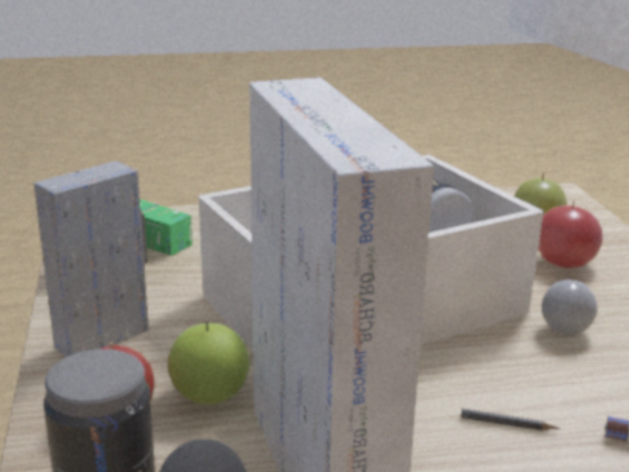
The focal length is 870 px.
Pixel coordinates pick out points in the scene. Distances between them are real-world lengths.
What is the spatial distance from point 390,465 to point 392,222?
0.571 feet

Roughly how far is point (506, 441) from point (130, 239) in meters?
0.398

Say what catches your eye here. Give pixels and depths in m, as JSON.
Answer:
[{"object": "ball", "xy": [569, 307], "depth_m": 0.881}, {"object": "pencil", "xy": [506, 420], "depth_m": 0.764}, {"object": "box", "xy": [93, 256], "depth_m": 0.827}]

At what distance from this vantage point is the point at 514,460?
0.725 m

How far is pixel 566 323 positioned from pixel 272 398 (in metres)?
0.344

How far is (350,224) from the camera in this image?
19.38 inches

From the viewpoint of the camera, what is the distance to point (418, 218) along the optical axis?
0.504m

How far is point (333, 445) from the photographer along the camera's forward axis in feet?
1.812

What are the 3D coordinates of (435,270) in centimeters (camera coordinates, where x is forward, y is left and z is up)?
(86.1, -11.9, -3.4)

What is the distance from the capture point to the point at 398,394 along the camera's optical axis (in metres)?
0.552

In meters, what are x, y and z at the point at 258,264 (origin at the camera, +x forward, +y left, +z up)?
(0.697, 0.045, -0.023)

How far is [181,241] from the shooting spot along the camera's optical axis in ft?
3.532

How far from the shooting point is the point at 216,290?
0.935m

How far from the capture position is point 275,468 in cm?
71.0
